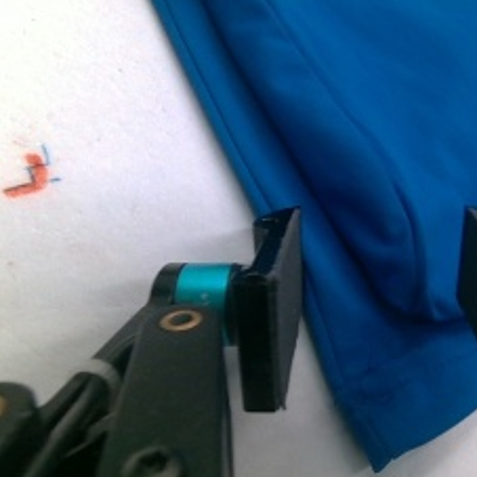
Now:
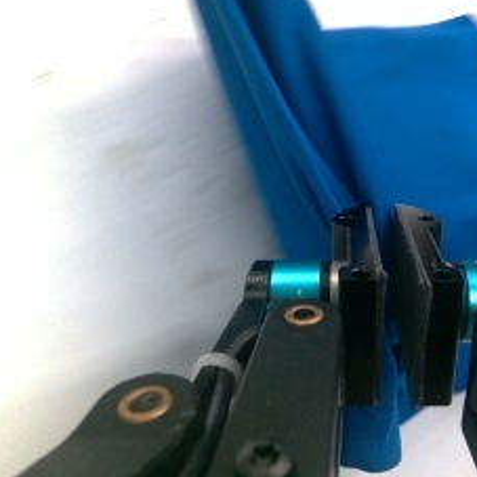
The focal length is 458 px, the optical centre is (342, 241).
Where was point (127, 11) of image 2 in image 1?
out of view
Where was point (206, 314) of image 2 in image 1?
hidden
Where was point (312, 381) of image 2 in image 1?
on the gripper
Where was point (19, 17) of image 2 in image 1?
out of view
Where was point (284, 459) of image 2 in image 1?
on the gripper
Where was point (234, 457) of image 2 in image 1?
on the gripper
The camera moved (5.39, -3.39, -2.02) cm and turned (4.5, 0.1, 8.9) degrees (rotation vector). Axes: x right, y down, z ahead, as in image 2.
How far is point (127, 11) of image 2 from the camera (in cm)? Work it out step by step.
Match in image 1: out of view, so can't triangulate
Estimated depth: about 24.0 cm
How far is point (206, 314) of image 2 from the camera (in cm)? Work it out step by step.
Match in image 1: hidden, so can't triangulate
Estimated depth: about 16.0 cm
